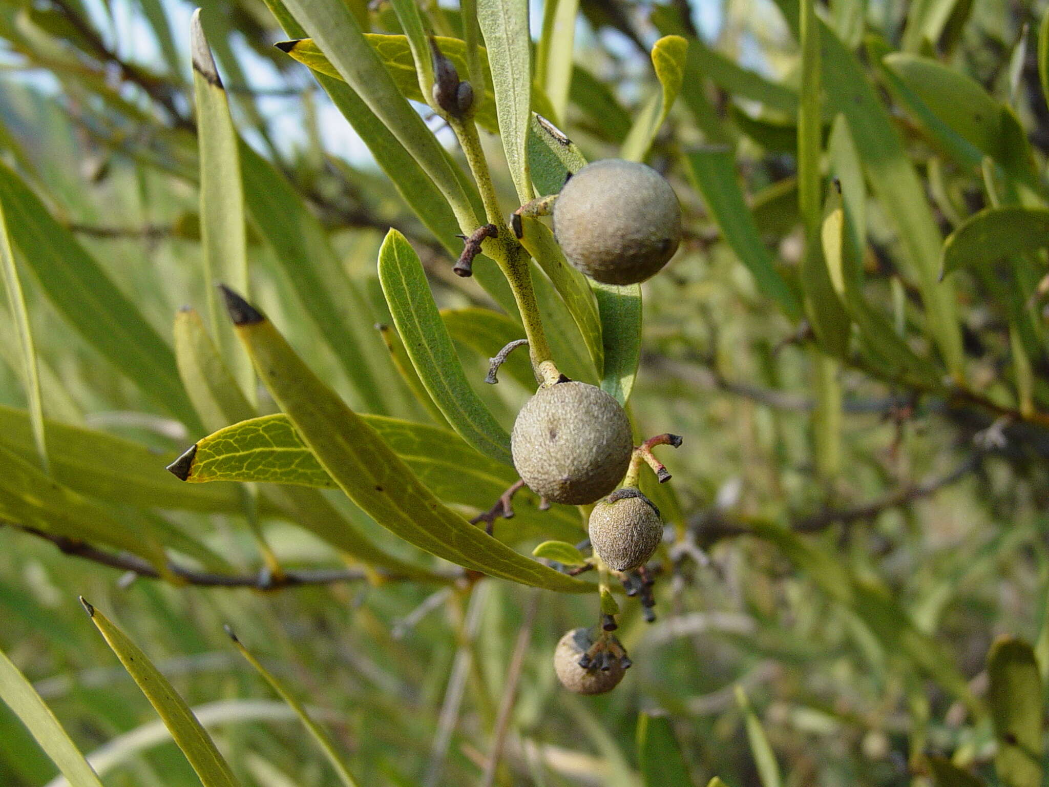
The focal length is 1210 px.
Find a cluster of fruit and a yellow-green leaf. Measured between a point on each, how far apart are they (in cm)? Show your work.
Cluster of fruit: at (586, 416), depth ≈ 11.0 cm
Yellow-green leaf: at (378, 463), depth ≈ 11.1 cm
Difference across the image ≈ 2.0 cm
Depth difference = 11.1 − 11.0 = 0.1 cm
Total distance = √(difference across the image² + depth difference²) = √(2.0² + 0.1²) = 2.0 cm
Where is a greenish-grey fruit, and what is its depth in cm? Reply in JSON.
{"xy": [618, 222], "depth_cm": 10.7}
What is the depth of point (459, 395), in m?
0.128
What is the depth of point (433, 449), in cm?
15.2
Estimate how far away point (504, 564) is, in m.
0.124
